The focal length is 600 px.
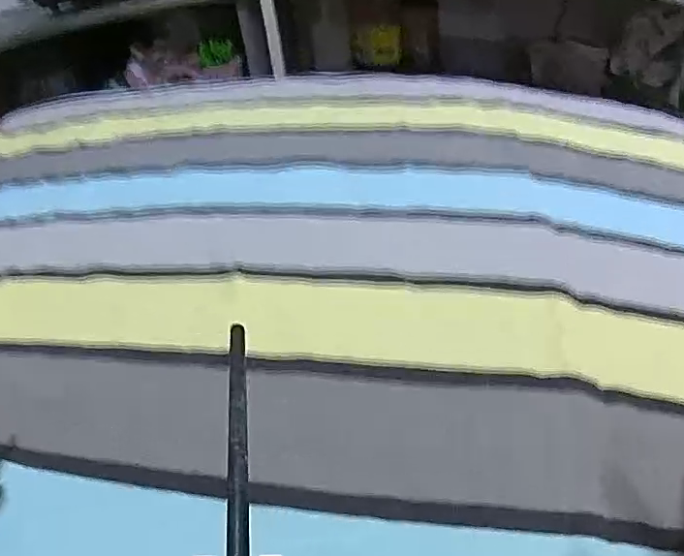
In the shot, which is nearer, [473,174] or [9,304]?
[9,304]

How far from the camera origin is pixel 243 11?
1009 mm

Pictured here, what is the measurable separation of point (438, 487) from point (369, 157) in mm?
211

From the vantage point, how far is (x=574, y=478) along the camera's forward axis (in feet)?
0.548

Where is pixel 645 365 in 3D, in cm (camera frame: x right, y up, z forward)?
(11.5, -2.6, 20.3)

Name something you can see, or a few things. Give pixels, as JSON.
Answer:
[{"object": "black chopstick", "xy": [237, 437]}]

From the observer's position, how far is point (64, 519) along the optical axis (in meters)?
0.161

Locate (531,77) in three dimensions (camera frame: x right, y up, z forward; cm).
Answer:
(45.5, 49.1, 131.4)

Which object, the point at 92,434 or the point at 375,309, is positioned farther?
the point at 375,309

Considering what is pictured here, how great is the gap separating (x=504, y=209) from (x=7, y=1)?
59.71 inches

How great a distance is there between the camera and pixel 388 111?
0.388m

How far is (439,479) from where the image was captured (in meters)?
0.169

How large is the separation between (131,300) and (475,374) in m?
0.145

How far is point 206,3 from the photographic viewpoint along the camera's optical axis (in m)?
1.013

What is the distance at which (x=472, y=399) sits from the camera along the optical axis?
192mm

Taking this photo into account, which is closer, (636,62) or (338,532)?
(338,532)

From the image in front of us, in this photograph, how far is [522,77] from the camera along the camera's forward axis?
1.326m

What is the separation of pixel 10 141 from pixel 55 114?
0.050 m
